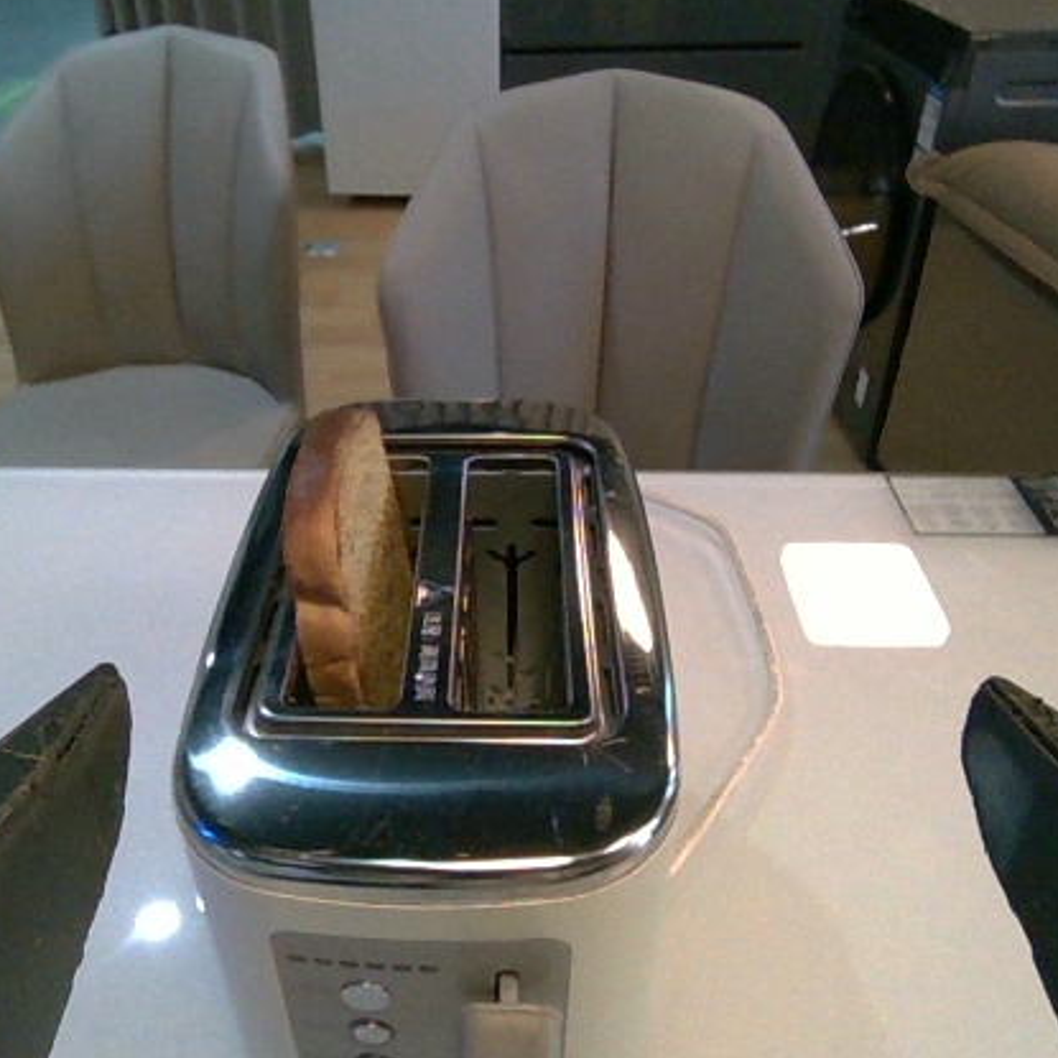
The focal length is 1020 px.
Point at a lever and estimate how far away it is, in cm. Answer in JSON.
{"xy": [511, 1043], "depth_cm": 30.4}
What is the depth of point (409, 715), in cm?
30.6
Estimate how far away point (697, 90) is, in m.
1.074
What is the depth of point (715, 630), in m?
0.613
